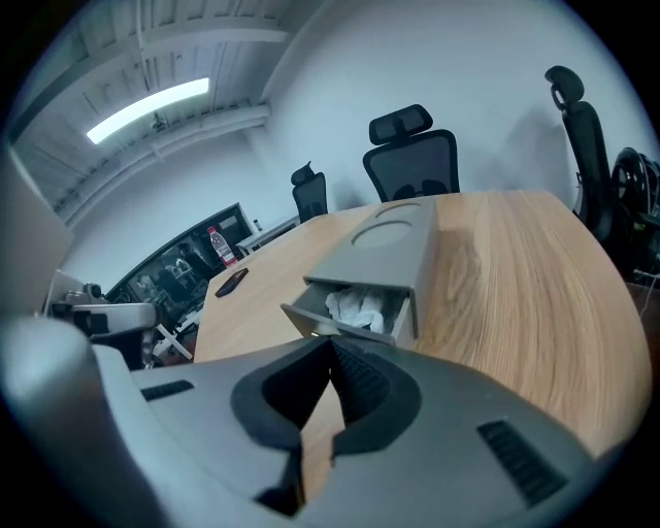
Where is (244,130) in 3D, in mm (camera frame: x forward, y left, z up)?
(2042, 1496, 2291)

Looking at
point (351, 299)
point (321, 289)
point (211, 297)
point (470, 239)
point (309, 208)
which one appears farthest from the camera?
point (309, 208)

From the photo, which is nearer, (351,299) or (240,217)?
(351,299)

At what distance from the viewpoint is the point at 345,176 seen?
161.9 cm

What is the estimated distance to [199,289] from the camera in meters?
2.25

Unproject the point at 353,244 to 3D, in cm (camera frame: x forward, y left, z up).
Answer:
(19.6, -2.9, 2.1)

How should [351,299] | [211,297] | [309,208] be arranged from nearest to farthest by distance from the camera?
1. [351,299]
2. [211,297]
3. [309,208]

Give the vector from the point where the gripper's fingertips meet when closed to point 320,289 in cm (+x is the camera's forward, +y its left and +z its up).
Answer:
(5.8, 0.4, 2.3)

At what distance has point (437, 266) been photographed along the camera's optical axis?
188 millimetres

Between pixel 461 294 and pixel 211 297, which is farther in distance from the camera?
pixel 211 297

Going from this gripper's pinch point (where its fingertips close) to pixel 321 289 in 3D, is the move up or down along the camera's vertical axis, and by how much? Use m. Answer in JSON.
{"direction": "up", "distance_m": 0.023}

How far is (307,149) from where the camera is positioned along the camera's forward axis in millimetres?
1721

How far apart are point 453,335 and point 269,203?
3009 mm

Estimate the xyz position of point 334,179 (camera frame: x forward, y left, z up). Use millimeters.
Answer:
(1745, -49, 977)

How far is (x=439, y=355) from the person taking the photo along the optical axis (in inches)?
3.98

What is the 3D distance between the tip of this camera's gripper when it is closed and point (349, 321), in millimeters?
34

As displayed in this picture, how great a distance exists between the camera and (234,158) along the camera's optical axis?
6.991 ft

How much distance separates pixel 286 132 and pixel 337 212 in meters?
1.89

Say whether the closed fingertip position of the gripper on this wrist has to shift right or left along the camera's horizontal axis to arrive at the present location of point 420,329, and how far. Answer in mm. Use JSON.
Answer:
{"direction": "right", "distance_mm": 85}

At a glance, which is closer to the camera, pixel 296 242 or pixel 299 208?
pixel 296 242

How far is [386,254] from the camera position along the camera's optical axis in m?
0.14

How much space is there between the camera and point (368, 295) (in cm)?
12.6

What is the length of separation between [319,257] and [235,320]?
0.793ft

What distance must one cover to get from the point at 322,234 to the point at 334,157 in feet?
4.76

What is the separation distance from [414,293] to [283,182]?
9.164ft

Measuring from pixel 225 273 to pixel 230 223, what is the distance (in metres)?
2.18

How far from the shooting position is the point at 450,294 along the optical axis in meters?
0.14
